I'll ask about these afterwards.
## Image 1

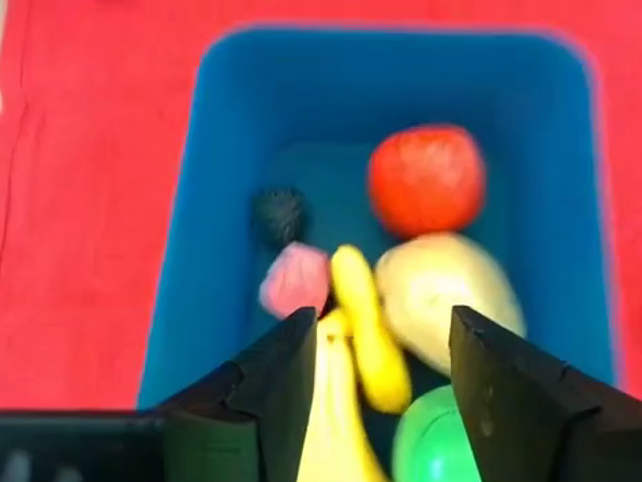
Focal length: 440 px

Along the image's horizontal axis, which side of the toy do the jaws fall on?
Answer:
Left
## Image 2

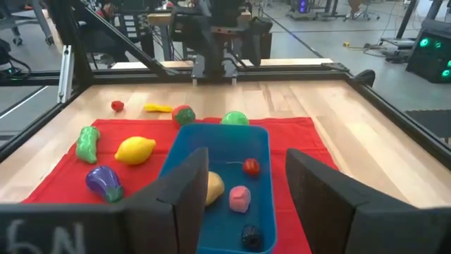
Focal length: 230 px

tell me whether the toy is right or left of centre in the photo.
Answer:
Left
